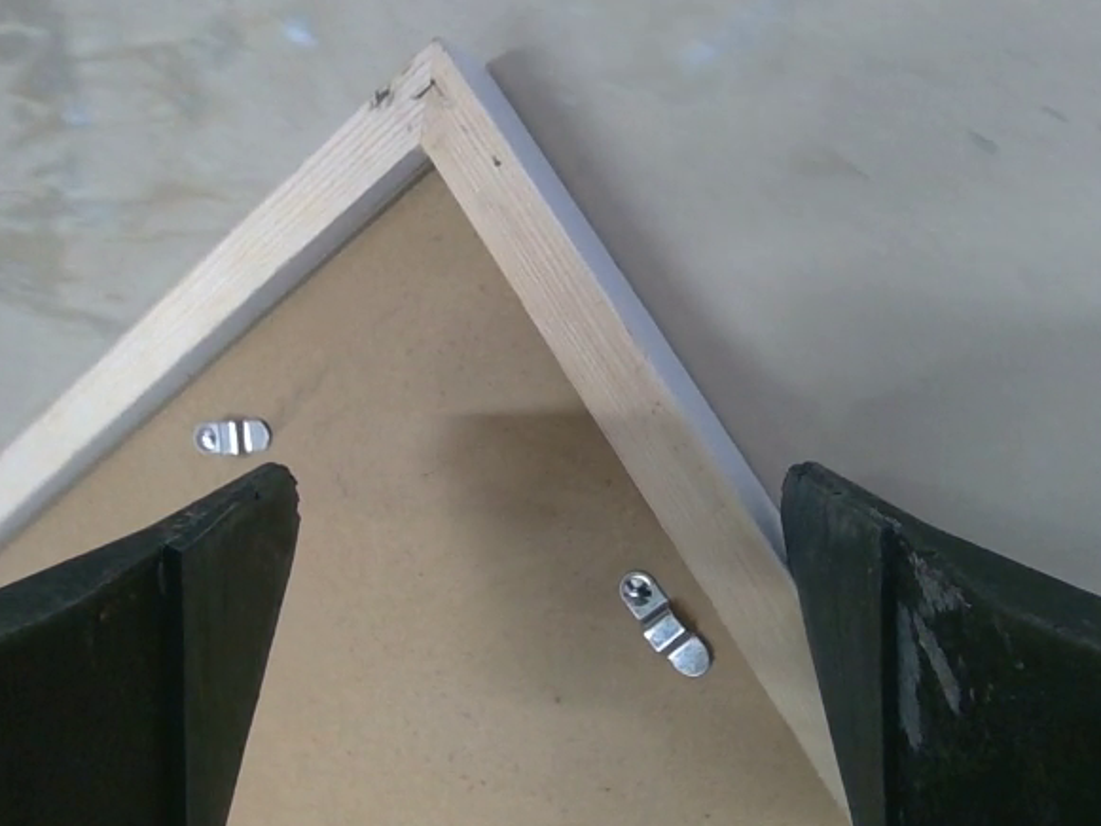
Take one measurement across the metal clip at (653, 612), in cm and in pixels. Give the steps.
Physical span ≈ 2.5 cm
Endpoints: (624, 576), (700, 672)
Span in pixels = √((700 − 624)² + (672 − 576)²) = 122 px
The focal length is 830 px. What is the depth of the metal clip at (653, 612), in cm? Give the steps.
Distance = focal length × physical span ÷ span in pixels = 830 × 2.5 ÷ 122 = 17.0 cm
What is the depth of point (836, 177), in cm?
15.4
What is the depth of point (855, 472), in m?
0.157
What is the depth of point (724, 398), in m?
0.165
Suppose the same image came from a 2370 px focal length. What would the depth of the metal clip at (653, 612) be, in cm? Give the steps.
Distance = focal length × physical span ÷ span in pixels = 2370 × 2.5 ÷ 122 = 48.6 cm
